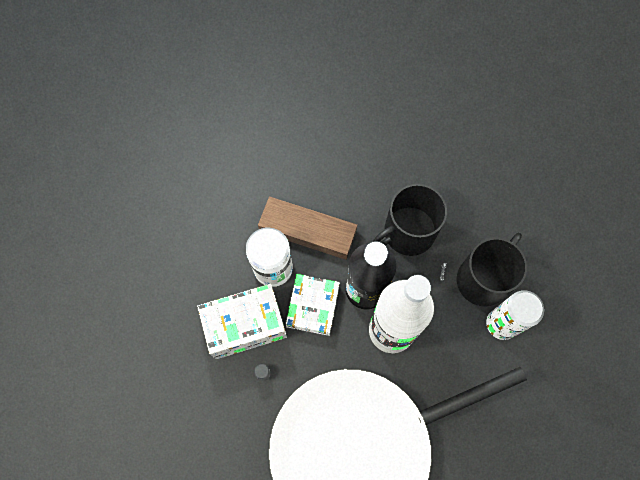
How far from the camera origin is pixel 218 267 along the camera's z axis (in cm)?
107.2

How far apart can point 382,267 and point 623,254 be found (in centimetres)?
47.3

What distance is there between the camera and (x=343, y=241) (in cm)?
105.1

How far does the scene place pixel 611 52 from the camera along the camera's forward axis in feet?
3.925

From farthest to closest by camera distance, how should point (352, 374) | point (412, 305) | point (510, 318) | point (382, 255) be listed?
point (352, 374) > point (510, 318) > point (382, 255) > point (412, 305)

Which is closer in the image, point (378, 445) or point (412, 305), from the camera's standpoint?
point (412, 305)

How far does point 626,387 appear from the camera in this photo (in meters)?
1.008

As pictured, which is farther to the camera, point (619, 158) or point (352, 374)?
point (619, 158)

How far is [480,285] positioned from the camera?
959 mm

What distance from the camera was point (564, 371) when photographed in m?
1.016

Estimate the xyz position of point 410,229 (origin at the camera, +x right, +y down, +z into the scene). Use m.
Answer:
(0.156, -0.018, 1.086)

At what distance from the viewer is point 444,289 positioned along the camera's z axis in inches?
41.65

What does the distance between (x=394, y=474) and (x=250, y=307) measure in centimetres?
33.8

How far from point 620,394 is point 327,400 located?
1.531 feet

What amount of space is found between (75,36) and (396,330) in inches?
33.57

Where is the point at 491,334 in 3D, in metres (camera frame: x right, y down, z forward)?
(0.280, 0.154, 1.030)

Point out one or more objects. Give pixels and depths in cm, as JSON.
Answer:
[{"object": "can", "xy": [269, 256], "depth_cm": 95.0}, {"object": "bottle", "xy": [369, 274], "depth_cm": 88.6}]

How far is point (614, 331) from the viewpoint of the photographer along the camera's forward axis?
3.395ft
